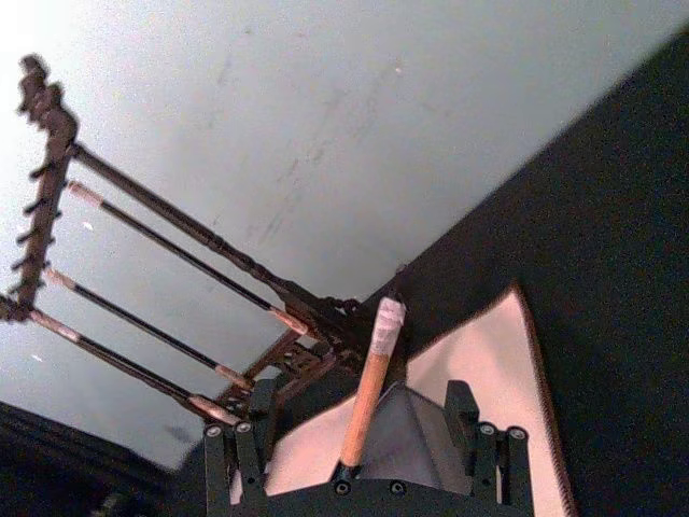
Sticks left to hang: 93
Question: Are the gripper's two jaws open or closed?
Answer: Open

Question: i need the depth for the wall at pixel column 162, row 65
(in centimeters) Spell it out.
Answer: Forty-two centimetres

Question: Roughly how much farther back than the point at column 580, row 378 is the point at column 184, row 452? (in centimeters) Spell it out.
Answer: Seventy-six centimetres

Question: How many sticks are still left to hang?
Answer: There are 93 sticks left to hang.

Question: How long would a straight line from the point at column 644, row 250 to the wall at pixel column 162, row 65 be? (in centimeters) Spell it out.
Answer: Forty-four centimetres

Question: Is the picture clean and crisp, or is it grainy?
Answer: Grainy

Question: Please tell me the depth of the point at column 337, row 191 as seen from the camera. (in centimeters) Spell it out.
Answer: Forty-eight centimetres

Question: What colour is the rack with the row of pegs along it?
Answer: The rack is dark brown.

